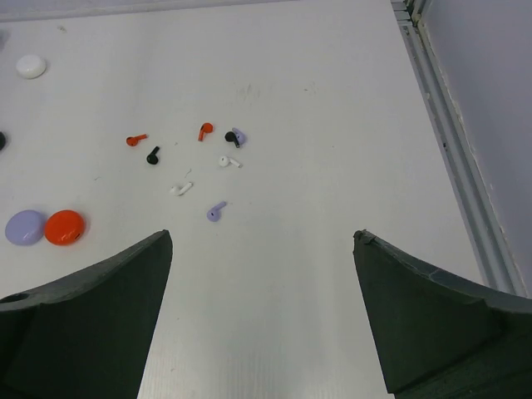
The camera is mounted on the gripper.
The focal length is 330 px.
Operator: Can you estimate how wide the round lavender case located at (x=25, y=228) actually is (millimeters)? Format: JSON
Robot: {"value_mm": 48}
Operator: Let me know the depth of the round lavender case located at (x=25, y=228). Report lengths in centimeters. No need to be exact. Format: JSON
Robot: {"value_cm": 43}
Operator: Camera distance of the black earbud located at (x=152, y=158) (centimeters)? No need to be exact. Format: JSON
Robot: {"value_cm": 48}
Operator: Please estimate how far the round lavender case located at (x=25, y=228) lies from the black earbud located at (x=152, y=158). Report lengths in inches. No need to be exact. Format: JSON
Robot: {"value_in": 7}
